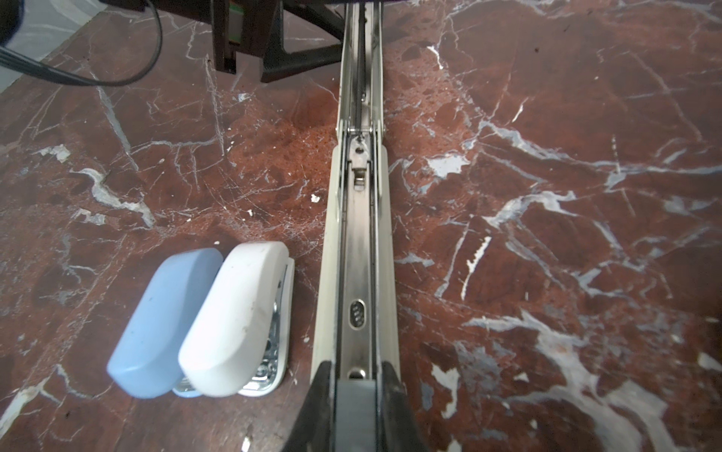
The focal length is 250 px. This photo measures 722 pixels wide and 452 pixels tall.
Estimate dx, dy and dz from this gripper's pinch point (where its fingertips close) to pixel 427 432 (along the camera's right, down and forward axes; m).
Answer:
(0.030, 0.022, 0.002)

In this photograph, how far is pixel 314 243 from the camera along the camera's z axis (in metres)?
0.140

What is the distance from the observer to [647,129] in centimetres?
12.8

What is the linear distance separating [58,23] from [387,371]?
0.644 m

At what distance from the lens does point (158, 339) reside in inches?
3.73

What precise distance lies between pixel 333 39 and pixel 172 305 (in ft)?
0.726

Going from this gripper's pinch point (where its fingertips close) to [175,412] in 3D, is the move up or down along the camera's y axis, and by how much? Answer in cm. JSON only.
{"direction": "down", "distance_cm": 3.0}

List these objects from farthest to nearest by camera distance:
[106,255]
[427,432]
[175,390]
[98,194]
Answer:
[98,194], [106,255], [175,390], [427,432]

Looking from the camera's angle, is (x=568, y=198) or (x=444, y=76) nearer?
(x=568, y=198)

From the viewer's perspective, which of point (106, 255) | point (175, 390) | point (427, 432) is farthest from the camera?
point (106, 255)

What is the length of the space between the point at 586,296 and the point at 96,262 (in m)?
0.274

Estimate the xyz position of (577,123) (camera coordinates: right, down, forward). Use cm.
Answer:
(12.2, -5.3, 13.7)

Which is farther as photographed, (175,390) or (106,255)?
(106,255)

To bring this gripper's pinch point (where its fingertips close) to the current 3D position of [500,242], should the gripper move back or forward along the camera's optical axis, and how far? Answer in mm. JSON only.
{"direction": "forward", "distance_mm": 25}

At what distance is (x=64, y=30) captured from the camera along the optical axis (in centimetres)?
39.3

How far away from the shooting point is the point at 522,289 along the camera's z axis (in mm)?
110

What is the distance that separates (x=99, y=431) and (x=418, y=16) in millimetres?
320

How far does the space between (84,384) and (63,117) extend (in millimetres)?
275

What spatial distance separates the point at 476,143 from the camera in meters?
0.145

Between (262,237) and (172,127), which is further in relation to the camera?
(172,127)

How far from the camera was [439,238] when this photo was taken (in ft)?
0.416

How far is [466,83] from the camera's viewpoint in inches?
6.53

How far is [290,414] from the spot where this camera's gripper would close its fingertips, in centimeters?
3.7

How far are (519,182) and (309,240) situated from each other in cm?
11.3

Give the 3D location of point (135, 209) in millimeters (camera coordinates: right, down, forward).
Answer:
(-155, -13, 182)

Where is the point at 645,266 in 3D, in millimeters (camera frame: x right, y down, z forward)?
(120, 15, 104)

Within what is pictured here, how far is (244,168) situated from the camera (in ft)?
0.576
